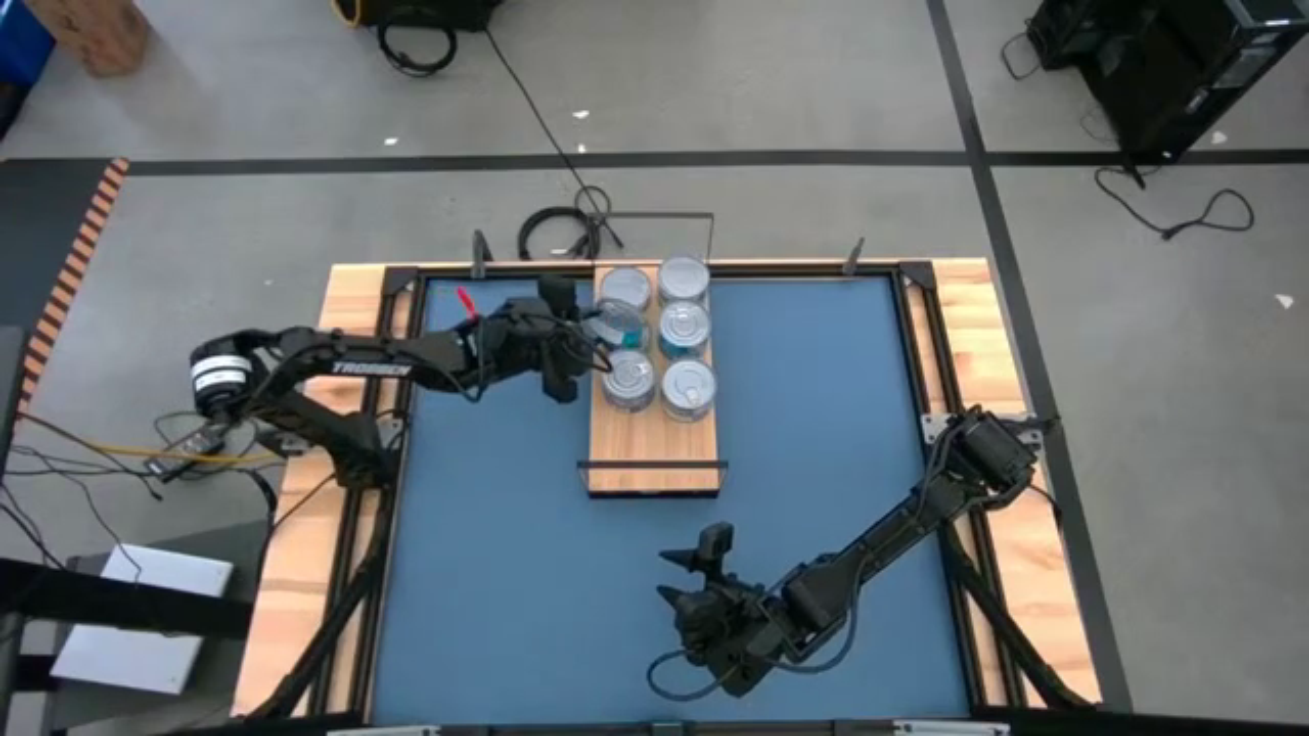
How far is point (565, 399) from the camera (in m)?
0.966
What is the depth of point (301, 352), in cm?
69.1
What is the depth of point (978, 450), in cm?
67.3
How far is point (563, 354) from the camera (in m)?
0.892
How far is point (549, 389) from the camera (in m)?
0.978
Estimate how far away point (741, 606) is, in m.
0.784
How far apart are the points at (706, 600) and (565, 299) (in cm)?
43.3
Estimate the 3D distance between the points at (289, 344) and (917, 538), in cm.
68.7
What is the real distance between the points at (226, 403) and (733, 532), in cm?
59.2
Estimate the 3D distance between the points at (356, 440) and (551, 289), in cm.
33.8
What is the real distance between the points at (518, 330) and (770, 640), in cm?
46.1
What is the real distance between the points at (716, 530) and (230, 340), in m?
0.594
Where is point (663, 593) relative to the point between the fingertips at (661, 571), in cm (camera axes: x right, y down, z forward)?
0.3, 2.8, -1.0
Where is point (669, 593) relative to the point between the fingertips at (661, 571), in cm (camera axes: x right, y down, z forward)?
1.1, 2.8, -0.9
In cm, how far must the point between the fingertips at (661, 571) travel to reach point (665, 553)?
3.5
